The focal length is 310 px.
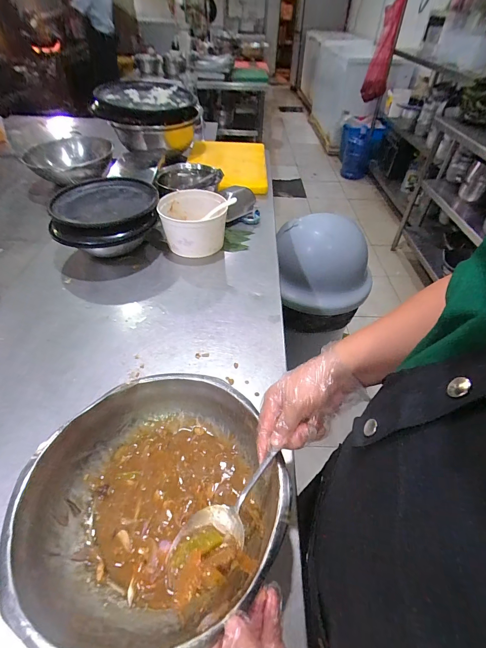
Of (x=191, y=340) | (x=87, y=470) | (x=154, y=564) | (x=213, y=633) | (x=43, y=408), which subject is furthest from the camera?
(x=191, y=340)

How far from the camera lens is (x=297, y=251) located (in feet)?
3.682

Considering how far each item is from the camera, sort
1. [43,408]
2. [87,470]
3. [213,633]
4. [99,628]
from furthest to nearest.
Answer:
[43,408] → [87,470] → [99,628] → [213,633]

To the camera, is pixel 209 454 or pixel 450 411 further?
pixel 209 454

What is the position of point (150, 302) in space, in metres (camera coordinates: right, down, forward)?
(-0.202, -0.048, 0.684)

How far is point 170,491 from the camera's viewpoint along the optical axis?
40.4cm

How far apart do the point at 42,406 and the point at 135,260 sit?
433 millimetres

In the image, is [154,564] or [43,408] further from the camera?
[43,408]

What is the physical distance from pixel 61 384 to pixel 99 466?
0.176m

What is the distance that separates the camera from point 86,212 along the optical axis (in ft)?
2.536

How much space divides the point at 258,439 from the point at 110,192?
782 mm

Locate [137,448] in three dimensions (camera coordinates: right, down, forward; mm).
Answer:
(-151, 178, 448)

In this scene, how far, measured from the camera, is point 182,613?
30.4 centimetres

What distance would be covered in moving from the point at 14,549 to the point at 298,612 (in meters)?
0.304

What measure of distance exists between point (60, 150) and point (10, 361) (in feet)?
4.077

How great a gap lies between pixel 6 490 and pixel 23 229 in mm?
917

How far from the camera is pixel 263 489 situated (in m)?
0.378

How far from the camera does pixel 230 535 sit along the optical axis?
1.022 ft

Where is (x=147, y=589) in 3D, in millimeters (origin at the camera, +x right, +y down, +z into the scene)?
(-100, 279, 329)

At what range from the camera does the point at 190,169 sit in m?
1.032

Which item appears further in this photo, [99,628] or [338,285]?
[338,285]

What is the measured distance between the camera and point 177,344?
1.982ft

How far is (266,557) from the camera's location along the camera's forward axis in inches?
11.44
